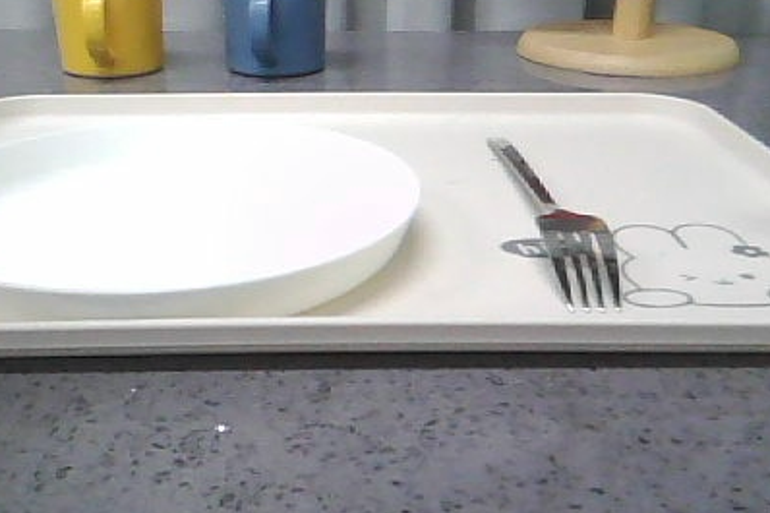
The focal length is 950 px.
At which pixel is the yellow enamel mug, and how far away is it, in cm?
(109, 6), 58.8 cm
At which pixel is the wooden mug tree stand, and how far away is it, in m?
(631, 43), 0.665 m
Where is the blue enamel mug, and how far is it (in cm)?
(275, 4), 59.2 cm
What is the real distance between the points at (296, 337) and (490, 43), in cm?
58.3
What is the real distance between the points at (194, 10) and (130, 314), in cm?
55.9
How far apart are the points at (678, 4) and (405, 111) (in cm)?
38.0
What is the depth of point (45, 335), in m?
0.264
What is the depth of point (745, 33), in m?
0.833
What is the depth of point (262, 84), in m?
0.614
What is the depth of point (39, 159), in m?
0.400
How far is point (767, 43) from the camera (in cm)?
84.0
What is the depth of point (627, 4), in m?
0.663
